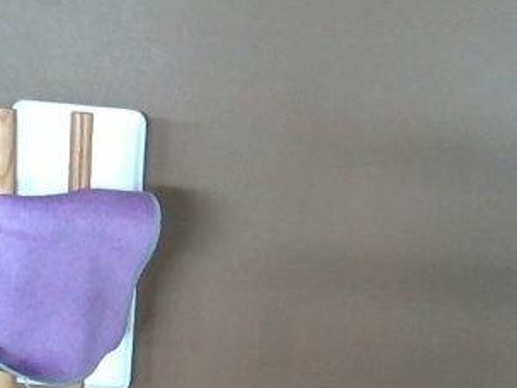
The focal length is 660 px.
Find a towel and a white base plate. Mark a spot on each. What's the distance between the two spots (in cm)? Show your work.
Towel: at (33, 276), depth ≈ 42.6 cm
White base plate: at (43, 123), depth ≈ 52.5 cm
Gap in the image plane ≈ 12.0 cm
Depth gap = 52.5 - 42.6 = 9.9 cm
Distance = √(gap in the image plane² + depth gap²) = √(12.0² + 9.9²) = 15.6 cm
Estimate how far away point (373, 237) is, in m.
0.54
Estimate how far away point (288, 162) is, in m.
0.53
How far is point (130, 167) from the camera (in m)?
0.53
